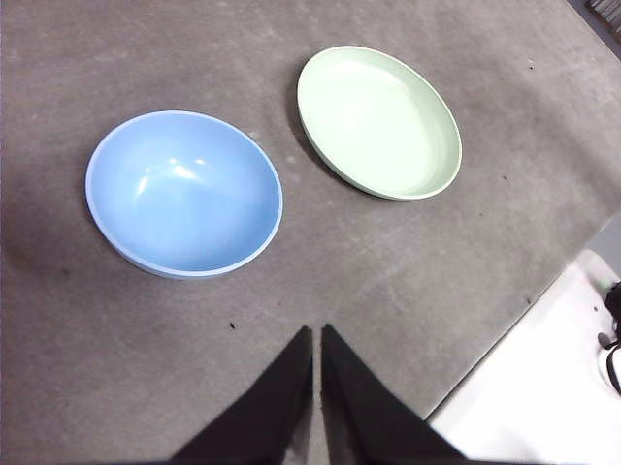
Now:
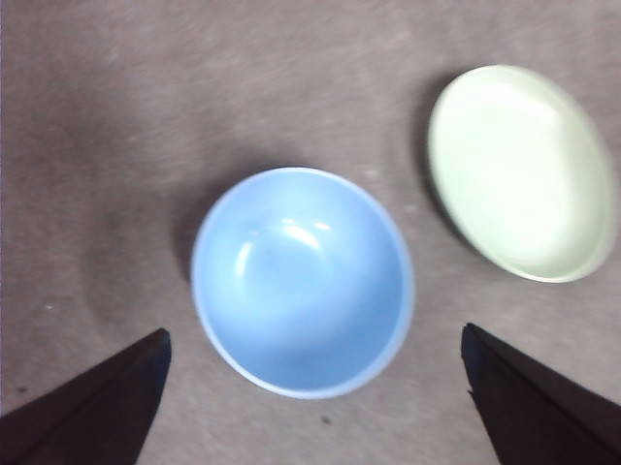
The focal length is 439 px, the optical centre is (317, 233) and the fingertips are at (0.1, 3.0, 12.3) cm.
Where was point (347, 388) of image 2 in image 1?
[226, 270]
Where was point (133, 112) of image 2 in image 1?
[33, 98]
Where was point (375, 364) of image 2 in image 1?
[250, 257]
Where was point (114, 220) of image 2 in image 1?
[21, 179]
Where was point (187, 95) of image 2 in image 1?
[81, 82]
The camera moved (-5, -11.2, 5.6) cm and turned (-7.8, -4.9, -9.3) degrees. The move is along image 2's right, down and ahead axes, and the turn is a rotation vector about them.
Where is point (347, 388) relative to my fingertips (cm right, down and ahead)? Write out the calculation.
In image 1: (226, 270)
Lens distortion: small
With the camera's turn undone = (226, 270) rotated by (7.8, 4.9, 9.3) degrees = (265, 198)
Parallax in y = 198 - 388 = -190 px
Pixels from centre = 198 - 233 = -35 px
Depth = (focal length · move down - pixels from centre · move ahead) / parallax = (439 · (-11.2) - (-35) · 5.6) / (-190) = (-4916.8 - (-196)) / (-190) = -4720.8 / (-190) = 24.8 cm
Right of the camera = (x - centre x) · depth / focal length = (347 - 317) · 24.8 / 439 = 1.7 cm
Down from the camera = (y - centre y) · depth / focal length = (388 - 233) · 24.8 / 439 = 8.8 cm
Offset = (right, down, depth) - fingertips = (1.7, 8.8, 24.8) - (0.1, 3.0, 12.3) = (1.6, 5.8, 12.5) cm
Would closing now pinch that exact spot? no
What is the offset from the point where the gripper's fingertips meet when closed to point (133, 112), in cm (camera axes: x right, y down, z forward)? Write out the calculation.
In image 1: (33, 98)
Lens distortion: small
With the camera's turn undone = (33, 98) rotated by (7.8, 4.9, 9.3) degrees = (99, -5)
Parallax in y = -5 - 112 = -117 px
Pixels from centre = -5 - 233 = -238 px
Depth = (focal length · move down - pixels from centre · move ahead) / parallax = (439 · (-11.2) - (-238) · 5.6) / (-117) = (-4916.8 - (-1332.8)) / (-117) = -3584 / (-117) = 30.6 cm
Right of the camera = (x - centre x) · depth / focal length = (133 - 317) · 30.6 / 439 = -12.8 cm
Down from the camera = (y - centre y) · depth / focal length = (112 - 233) · 30.6 / 439 = -8.4 cm
Offset = (right, down, depth) - fingertips = (-12.8, -8.4, 30.6) - (0.1, 3.0, 12.3) = (-12.9, -11.4, 18.3) cm
Would closing now pinch that exact spot? no
